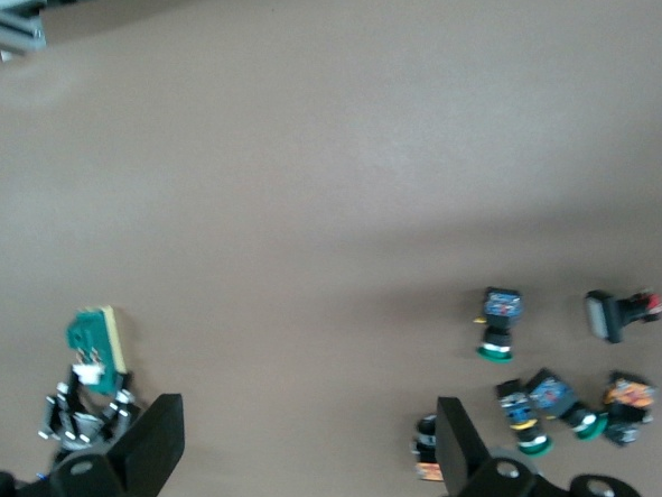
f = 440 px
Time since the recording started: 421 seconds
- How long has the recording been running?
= The recording has been running for 421 seconds.
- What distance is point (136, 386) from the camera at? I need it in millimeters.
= 636
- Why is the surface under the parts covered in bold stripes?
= It isn't striped; the surface is a plain greyish beige.
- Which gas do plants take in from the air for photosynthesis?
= Carbon dioxide
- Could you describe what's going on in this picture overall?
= Several small electrical-looking parts lie scattered on a plain greyish-beige surface. Most are grouped towards the lower right, while a teal part sits at the lower left. Dark gripper fingers reach in from the bottom edge.
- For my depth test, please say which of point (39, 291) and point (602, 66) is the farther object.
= point (39, 291)
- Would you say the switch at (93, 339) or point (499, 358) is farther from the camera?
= switch at (93, 339)
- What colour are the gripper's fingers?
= The gripper's fingers are black.
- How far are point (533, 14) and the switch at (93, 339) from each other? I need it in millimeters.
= 660
